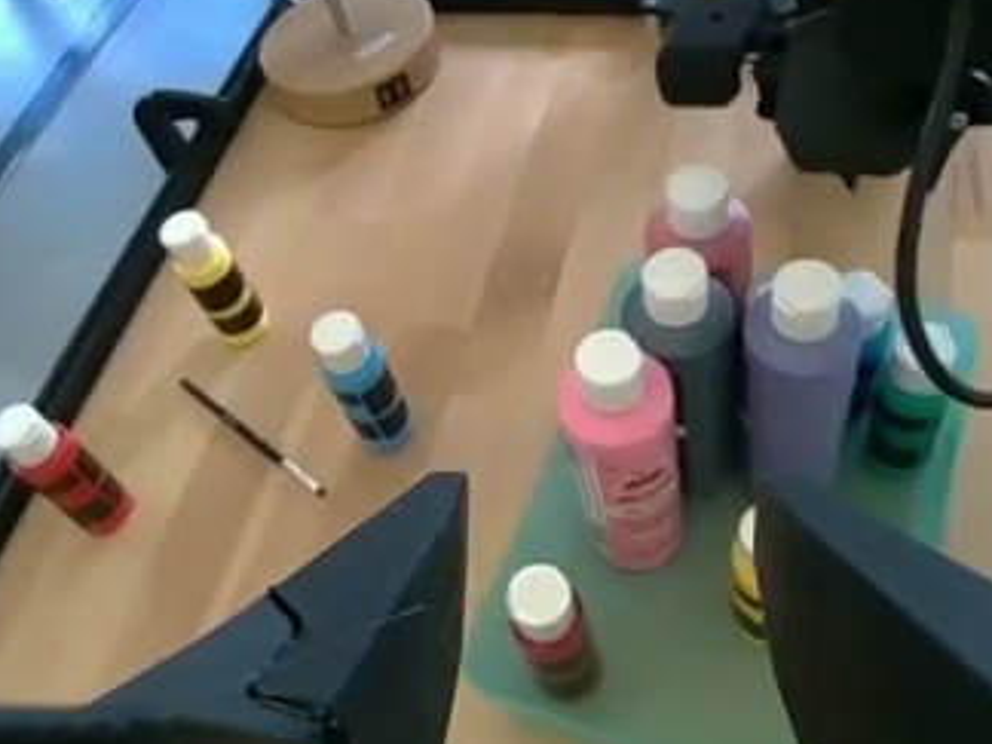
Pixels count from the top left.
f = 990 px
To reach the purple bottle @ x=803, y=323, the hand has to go right.
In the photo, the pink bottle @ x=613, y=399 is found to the right of the gripper.
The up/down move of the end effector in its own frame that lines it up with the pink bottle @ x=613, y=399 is 0.101 m down.
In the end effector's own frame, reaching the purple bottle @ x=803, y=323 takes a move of 0.104 m right, 0.073 m down and 0.281 m forward.
